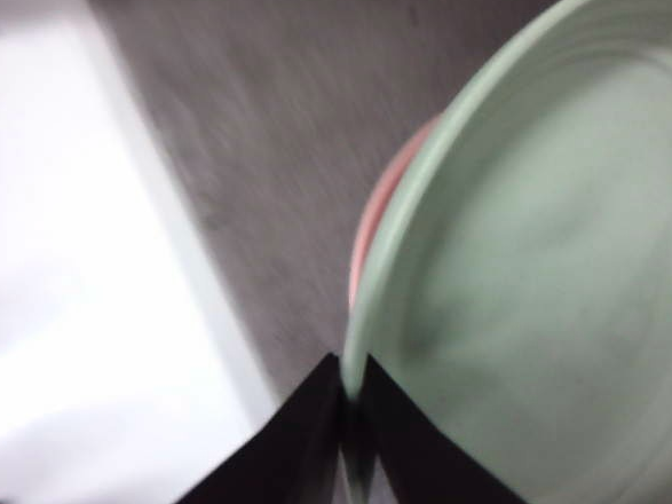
farther of the spot at (235, 478) and the pale green plate at (543, 261): the pale green plate at (543, 261)
true distance the pale green plate at (543, 261) to the spot at (663, 16): 7.3 centimetres
the spot at (663, 16) depth estimate: 13.5 centimetres
the spot at (71, 260) depth (from camera): 24.6 centimetres
the spot at (434, 407) range from camera: 15.1 centimetres
distance the spot at (235, 478) to the spot at (626, 117): 14.7 centimetres
